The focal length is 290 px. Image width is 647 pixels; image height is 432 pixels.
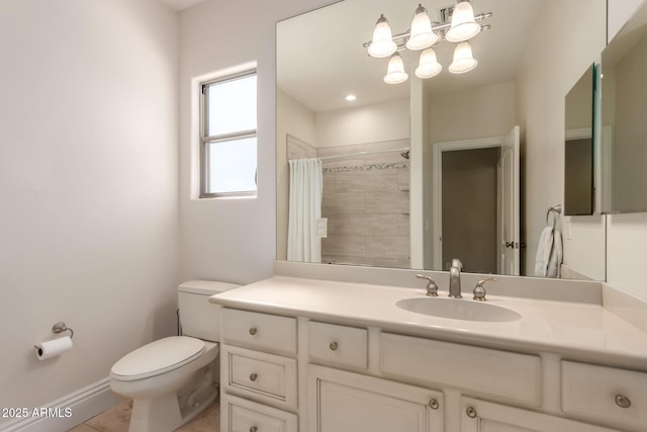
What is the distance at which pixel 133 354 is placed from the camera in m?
1.59

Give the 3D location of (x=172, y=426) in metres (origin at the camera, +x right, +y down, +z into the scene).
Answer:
(-0.83, 1.16, 1.62)

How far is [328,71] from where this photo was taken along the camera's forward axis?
67.7 inches

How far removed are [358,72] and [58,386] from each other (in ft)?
7.84

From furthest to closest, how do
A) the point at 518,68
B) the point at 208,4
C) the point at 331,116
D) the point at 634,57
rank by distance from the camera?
the point at 208,4 > the point at 331,116 > the point at 518,68 > the point at 634,57

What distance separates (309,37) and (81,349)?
7.44ft

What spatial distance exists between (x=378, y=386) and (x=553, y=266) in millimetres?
906

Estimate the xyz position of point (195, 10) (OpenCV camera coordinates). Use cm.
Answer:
(-95, -152, 217)

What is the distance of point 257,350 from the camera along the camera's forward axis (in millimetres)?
1265

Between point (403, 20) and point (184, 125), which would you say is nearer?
point (403, 20)

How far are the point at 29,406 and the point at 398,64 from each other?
2.58 metres

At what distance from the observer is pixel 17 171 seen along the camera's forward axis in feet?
4.75

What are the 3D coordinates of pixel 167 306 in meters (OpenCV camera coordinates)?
(-1.17, 0.68, 2.20)

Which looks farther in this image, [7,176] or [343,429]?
[7,176]

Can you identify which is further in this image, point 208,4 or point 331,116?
point 208,4

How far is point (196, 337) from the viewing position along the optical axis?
1878 mm

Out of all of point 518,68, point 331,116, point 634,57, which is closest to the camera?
point 634,57

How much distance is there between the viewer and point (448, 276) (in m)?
1.42

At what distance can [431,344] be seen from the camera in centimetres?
96

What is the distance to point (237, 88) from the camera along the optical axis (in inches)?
86.0

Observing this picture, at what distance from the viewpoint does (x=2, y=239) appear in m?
1.40

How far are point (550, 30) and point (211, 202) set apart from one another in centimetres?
209

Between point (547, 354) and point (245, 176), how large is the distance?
74.7 inches
